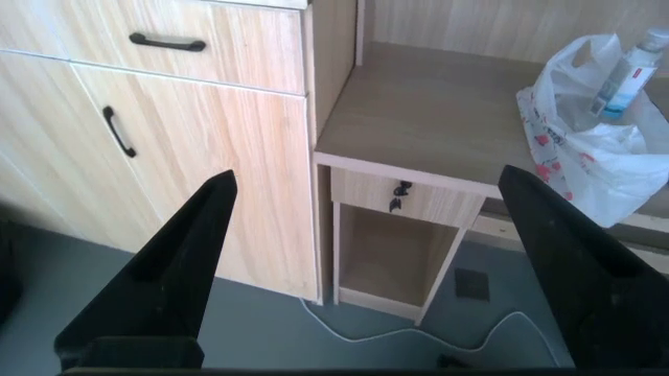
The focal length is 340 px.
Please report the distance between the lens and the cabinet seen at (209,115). The camera's distance to the cabinet seen at (209,115) comes out to 0.597 m.
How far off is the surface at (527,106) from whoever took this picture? The depth at the surface at (527,106) is 0.642 m.
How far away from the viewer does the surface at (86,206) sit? The surface at (86,206) lies at roughly 0.983 m from the camera.
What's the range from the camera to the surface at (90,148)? The camera sees the surface at (90,148) at a depth of 0.764 m.
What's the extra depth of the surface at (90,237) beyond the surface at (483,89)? Seen from the camera, the surface at (90,237) lies further off than the surface at (483,89) by about 0.431 m.
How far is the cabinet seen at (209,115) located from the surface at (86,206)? distance from the cabinet seen at (209,115) to the surface at (86,206) is roughly 0.650 m
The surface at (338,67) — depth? In camera coordinates, the surface at (338,67) has a depth of 0.644 m.
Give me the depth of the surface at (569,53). From the viewpoint of this photo, the surface at (569,53) is 0.621 m away.
